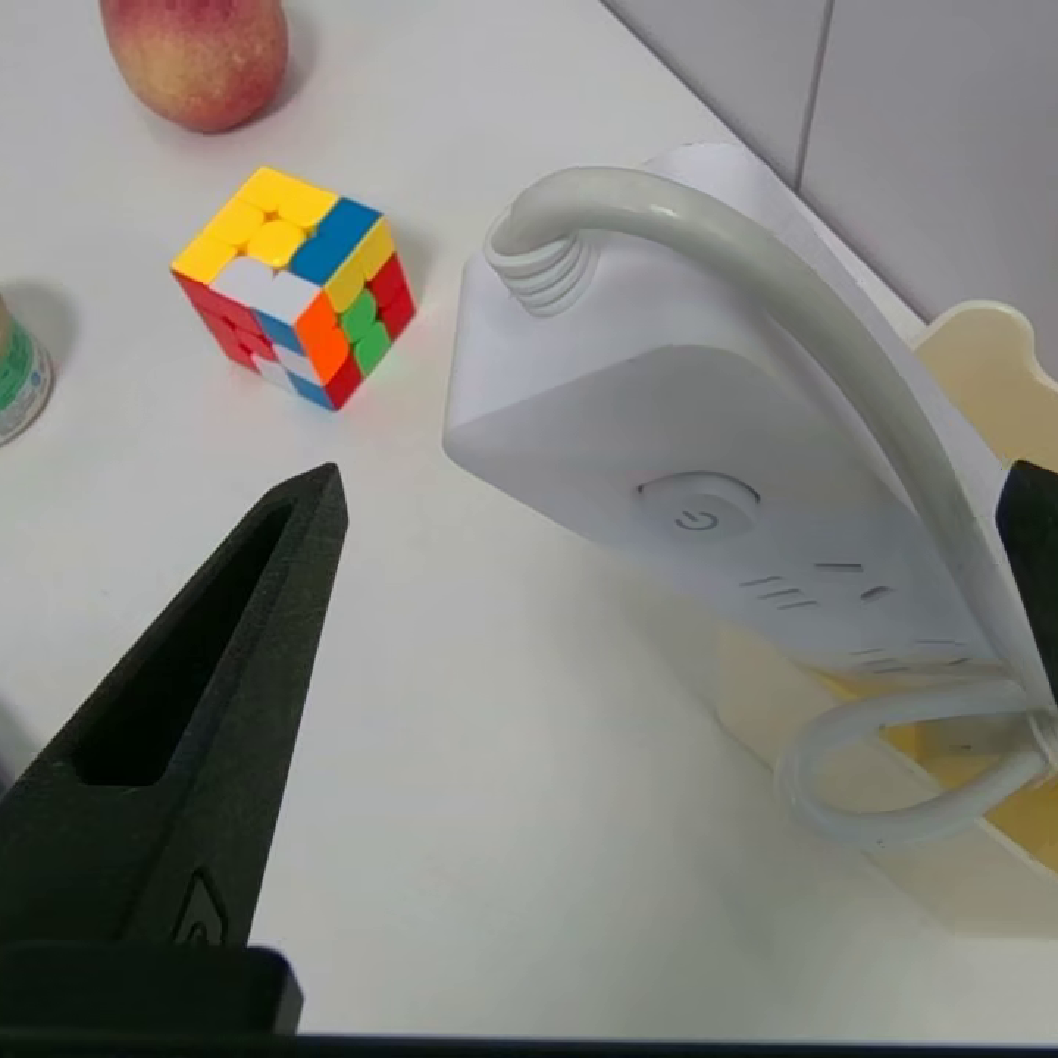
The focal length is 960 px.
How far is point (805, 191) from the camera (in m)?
0.402
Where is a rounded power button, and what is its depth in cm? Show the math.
Pixel: (700, 504)
Opposite edges: (639, 506), (757, 506)
Size in the image = 757 - 639 = 118 px
True size ~ 1.7 cm
Distance from the camera = focal length * true size / size in the image = 960 * 1.7 / 118 = 13.8 cm
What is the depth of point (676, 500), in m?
0.139
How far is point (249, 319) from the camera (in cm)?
33.0
